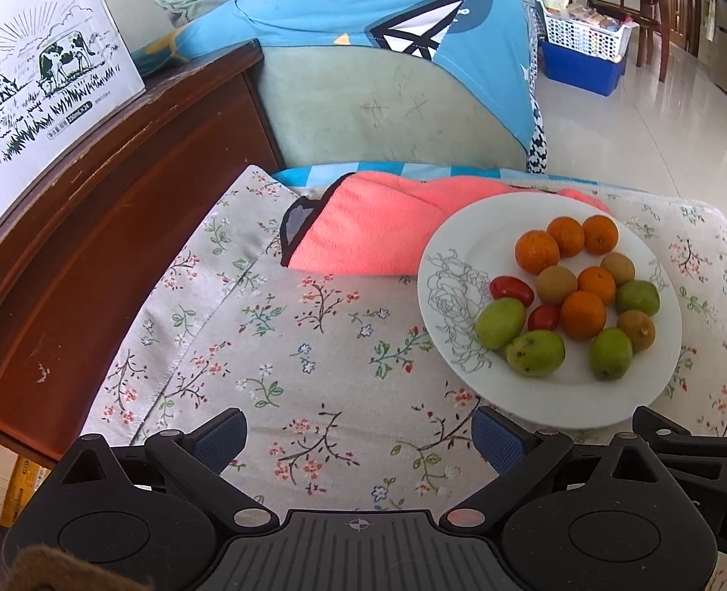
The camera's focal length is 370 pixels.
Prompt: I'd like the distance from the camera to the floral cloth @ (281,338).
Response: The floral cloth @ (281,338) sits about 10.5 inches away.

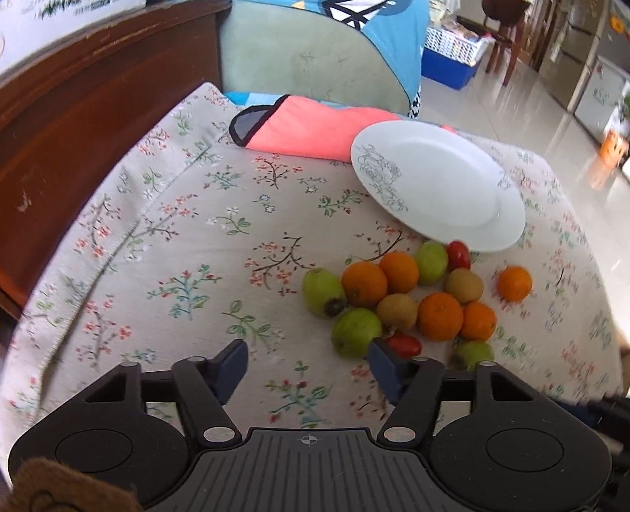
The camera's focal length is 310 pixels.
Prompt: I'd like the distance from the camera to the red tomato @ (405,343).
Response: The red tomato @ (405,343) sits about 7.2 inches away.

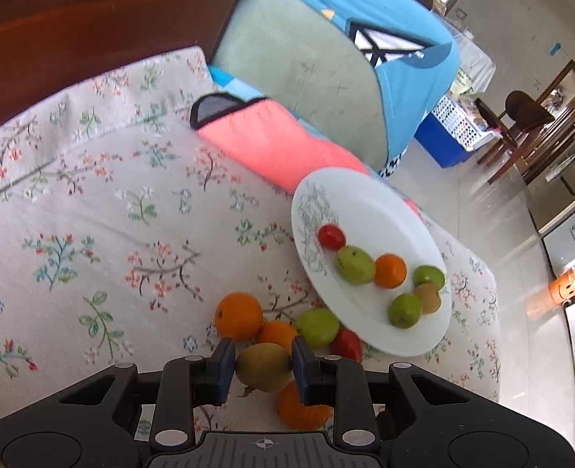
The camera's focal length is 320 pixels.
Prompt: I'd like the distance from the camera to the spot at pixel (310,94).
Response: The spot at pixel (310,94) sits about 17.0 inches away.

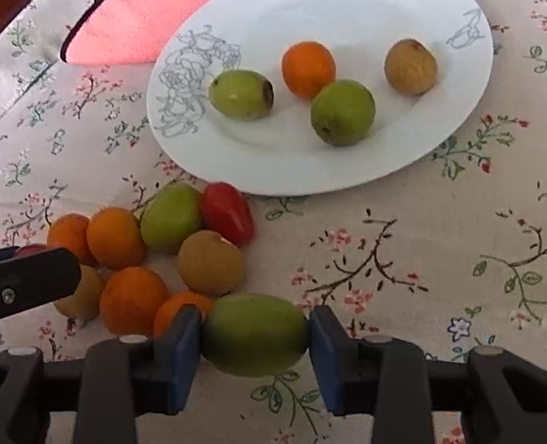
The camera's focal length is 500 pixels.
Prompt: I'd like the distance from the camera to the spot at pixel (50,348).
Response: The spot at pixel (50,348) sits about 9.3 inches away.

